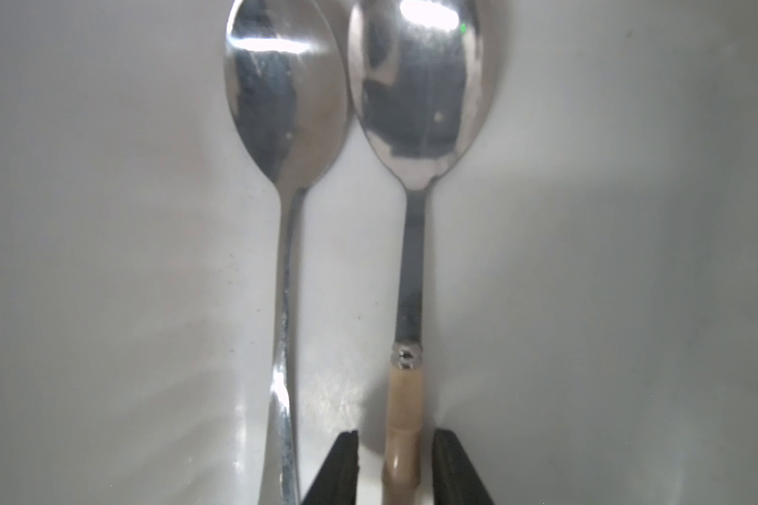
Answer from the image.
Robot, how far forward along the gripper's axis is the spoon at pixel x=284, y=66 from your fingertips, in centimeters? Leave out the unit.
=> 2.7
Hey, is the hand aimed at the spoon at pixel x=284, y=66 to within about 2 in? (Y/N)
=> N.
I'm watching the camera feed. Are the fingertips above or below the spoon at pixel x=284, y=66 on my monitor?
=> Below.
